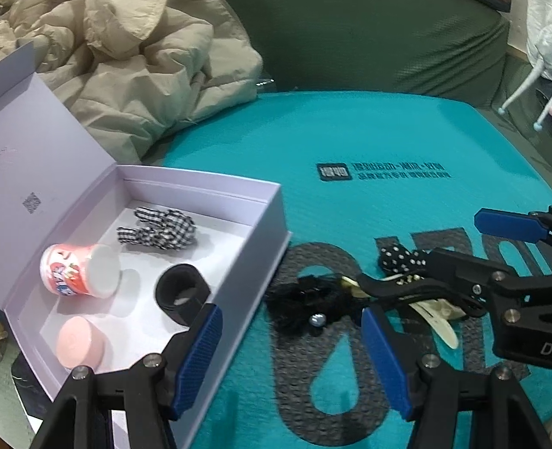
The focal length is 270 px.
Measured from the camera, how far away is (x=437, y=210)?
260mm

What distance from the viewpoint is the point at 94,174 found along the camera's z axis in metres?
0.257

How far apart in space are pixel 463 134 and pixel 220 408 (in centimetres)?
53.5

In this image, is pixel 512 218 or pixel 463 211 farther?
pixel 463 211

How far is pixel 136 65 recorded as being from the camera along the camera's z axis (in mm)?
318

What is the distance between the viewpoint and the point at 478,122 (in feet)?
1.323

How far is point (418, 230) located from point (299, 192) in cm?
13.5

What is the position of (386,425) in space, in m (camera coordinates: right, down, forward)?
(0.072, 0.134, 0.128)

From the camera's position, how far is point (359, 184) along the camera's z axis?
29.8 cm

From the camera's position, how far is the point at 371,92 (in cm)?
51.1

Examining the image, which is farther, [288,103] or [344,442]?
[288,103]

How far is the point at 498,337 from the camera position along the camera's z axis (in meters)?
0.068

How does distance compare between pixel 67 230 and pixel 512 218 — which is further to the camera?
pixel 67 230

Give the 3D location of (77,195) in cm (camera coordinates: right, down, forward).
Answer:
(-22.6, -3.5, 23.8)

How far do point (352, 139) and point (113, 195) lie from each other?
13.28 inches

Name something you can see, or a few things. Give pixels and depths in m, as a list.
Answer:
- open lavender box (258,236): 0.181 m
- cream hair clip (438,320): 0.164 m
- black polka-dot bow (401,259): 0.202 m
- beige padded jacket (120,54): 0.300 m
- pink-and-white cup (81,277): 0.180 m
- checked bow (159,231): 0.230 m

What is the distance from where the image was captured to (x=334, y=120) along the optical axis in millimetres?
420

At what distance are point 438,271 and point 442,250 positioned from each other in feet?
0.039
